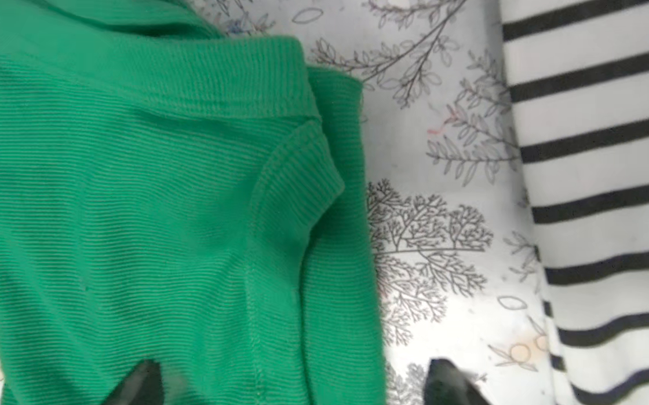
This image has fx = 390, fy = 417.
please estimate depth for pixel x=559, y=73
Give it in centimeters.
12.3 cm

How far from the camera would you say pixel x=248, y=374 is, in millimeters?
161 mm

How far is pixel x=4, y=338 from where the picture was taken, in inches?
6.8 in

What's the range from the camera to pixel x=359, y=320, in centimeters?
14.9 cm

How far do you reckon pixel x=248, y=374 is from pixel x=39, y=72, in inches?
5.3 in

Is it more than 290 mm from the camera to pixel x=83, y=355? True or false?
False

